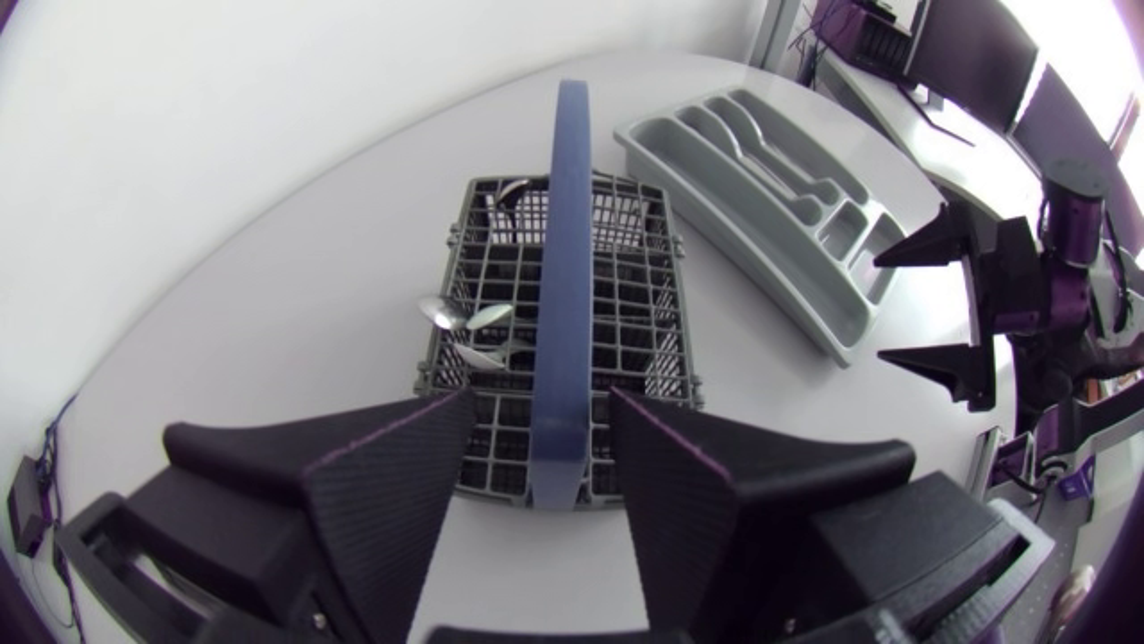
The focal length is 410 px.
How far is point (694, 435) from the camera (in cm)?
6.2
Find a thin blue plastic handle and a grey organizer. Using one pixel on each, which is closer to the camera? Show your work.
Thin blue plastic handle: at (562, 383), depth: about 13.1 cm
Grey organizer: at (769, 195), depth: about 39.4 cm
Compare the depths: 13.1 < 39.4
Closer: thin blue plastic handle
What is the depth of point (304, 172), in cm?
46.8
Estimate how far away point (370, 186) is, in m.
0.46
